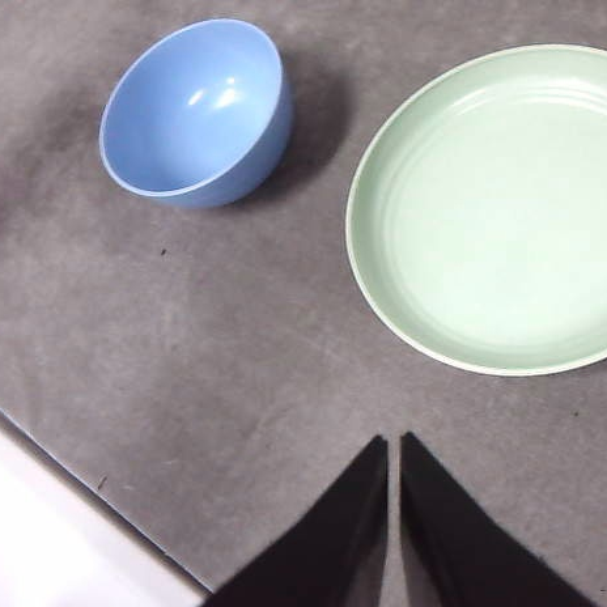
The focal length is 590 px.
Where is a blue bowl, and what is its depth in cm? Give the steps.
Position in the image: (195, 111)
Opposite edges: (102, 113), (292, 113)
Apparent size = 292 − 102 = 190 px
True size ≈ 13.1 cm
Depth = focal length × true size / apparent size = 590 × 13.1 / 190 = 40.7 cm
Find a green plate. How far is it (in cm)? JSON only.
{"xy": [535, 208], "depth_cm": 34.0}
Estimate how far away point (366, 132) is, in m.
0.401
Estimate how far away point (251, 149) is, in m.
0.349
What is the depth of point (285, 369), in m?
0.360
